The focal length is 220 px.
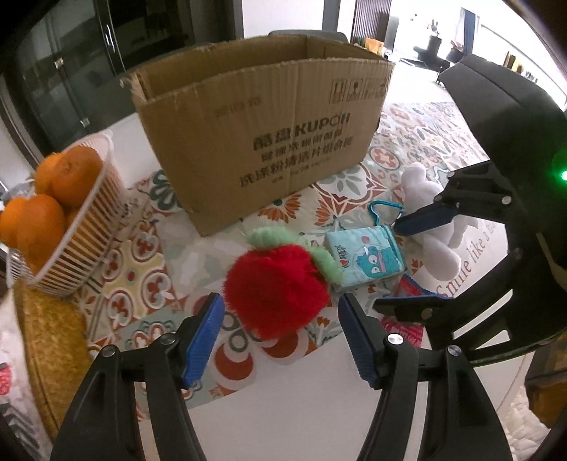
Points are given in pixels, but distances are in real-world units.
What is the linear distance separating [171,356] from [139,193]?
0.832 feet

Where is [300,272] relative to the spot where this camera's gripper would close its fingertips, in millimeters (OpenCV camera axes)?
(12, -16, 2)

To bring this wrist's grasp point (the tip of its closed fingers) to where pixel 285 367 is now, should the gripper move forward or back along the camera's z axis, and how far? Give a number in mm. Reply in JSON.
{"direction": "forward", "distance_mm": 28}

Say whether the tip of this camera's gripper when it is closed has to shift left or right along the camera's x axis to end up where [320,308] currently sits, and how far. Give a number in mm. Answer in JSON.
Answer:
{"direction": "right", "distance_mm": 27}

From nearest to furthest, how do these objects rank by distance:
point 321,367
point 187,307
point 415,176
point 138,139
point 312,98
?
1. point 312,98
2. point 321,367
3. point 187,307
4. point 415,176
5. point 138,139

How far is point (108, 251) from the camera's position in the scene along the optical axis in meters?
0.202

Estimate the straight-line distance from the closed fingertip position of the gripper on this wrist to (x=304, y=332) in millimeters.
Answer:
64

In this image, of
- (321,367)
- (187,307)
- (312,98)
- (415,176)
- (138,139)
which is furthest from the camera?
(138,139)

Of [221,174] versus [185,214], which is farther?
[185,214]

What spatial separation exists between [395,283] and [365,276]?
0.170ft

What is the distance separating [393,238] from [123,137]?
487 millimetres

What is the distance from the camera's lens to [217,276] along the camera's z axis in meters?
0.195

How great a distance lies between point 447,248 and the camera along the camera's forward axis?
0.542 feet

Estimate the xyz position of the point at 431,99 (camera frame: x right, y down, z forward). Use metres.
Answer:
(0.474, -0.446, 0.449)

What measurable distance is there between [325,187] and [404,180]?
98 mm

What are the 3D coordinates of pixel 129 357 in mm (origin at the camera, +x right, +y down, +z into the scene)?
(-61, 47, 63)

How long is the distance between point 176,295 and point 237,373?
91 millimetres

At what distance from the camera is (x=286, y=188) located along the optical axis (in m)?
0.221

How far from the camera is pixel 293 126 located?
0.152 meters

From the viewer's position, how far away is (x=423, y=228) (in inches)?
5.69

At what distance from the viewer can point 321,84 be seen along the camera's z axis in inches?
5.05

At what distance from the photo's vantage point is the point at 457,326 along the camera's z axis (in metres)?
0.075

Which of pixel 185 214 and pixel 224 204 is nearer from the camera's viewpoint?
pixel 224 204

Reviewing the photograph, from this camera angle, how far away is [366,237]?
18.4cm

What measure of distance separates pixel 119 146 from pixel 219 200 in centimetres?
31.4

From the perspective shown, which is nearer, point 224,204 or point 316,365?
point 316,365

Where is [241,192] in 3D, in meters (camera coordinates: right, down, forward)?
(-0.034, -0.042, 0.185)
